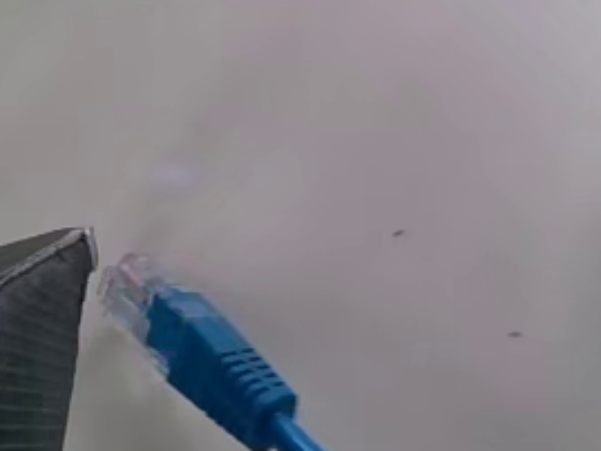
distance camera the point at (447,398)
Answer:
0.126 metres
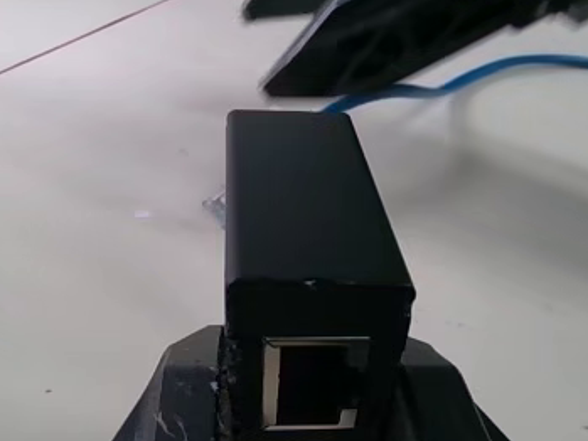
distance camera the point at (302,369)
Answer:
0.075 metres
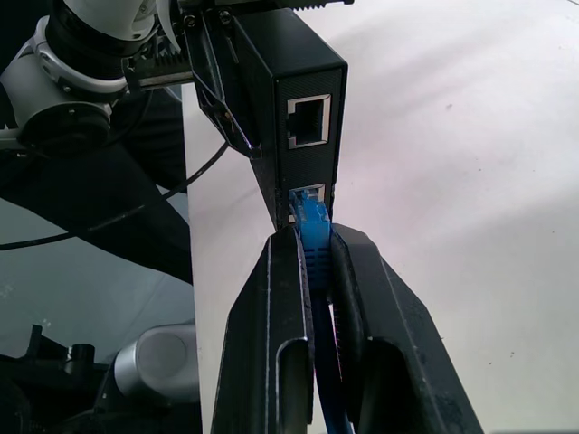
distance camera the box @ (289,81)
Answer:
0.084 metres
